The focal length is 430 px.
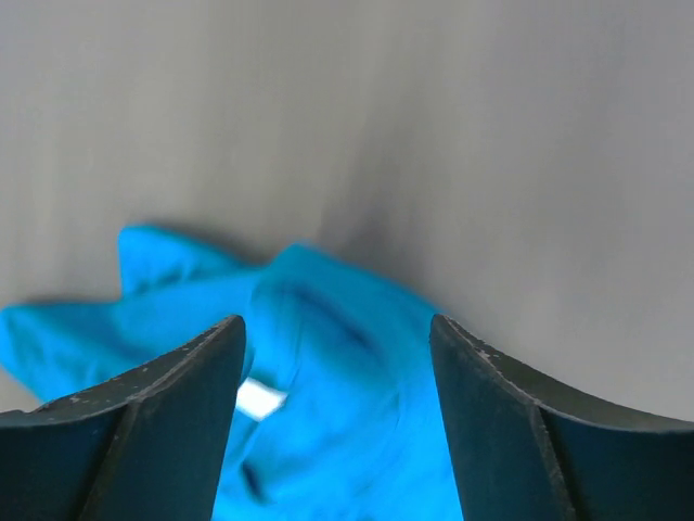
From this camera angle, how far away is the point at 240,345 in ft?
0.456

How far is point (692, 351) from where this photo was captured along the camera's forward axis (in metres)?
0.220

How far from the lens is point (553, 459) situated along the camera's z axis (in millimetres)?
63

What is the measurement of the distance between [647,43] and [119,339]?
1.035ft

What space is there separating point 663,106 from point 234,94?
0.216m

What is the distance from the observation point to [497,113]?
8.37 inches

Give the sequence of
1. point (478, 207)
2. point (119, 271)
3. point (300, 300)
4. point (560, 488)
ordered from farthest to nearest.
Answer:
point (119, 271) > point (478, 207) > point (300, 300) > point (560, 488)

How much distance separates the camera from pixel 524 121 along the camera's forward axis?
21.1 centimetres

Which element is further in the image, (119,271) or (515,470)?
(119,271)

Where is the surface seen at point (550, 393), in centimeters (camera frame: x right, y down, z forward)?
(4.0, 2.5, 8.2)

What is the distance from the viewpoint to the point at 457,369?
0.373ft

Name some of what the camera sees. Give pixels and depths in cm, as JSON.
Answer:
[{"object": "blue shirt", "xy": [325, 413], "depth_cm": 20.6}]

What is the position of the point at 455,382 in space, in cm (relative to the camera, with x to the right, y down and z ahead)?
(3.0, 3.2, 11.5)

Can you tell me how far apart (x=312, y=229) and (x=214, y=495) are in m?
0.152

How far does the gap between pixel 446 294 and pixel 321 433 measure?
99 millimetres

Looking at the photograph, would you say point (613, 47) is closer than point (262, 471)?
Yes

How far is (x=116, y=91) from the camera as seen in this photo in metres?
0.244

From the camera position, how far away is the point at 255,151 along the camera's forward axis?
0.237 meters
